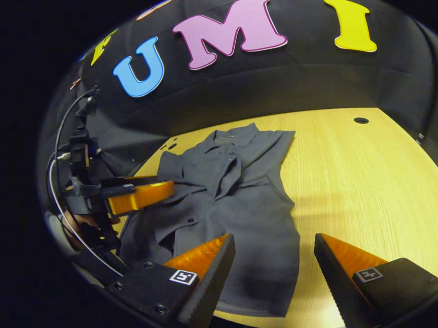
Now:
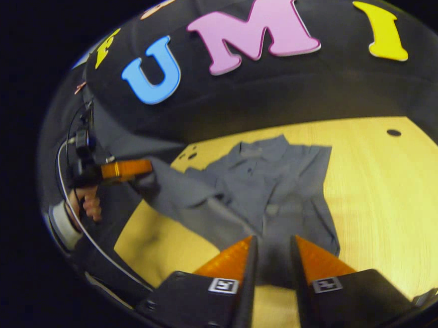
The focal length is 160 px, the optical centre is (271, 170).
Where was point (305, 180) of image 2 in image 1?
[265, 160]
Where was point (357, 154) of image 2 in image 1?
[319, 138]
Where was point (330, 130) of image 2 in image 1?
[298, 118]
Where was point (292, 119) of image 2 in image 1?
[264, 111]
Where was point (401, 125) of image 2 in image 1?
[370, 114]
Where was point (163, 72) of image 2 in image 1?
[149, 69]
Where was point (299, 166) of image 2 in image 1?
[261, 147]
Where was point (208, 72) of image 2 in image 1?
[187, 68]
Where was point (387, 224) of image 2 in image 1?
[342, 198]
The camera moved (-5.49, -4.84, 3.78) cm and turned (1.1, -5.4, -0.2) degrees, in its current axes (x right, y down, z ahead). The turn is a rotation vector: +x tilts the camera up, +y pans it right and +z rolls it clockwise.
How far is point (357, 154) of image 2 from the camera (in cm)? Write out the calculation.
Same point in image 1: (319, 138)
Lens distortion: too large to triangulate
Depth ~ 40.1 cm
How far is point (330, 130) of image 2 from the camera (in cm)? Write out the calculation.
Same point in image 1: (298, 118)
Lens distortion: too large to triangulate
Depth ~ 54.3 cm
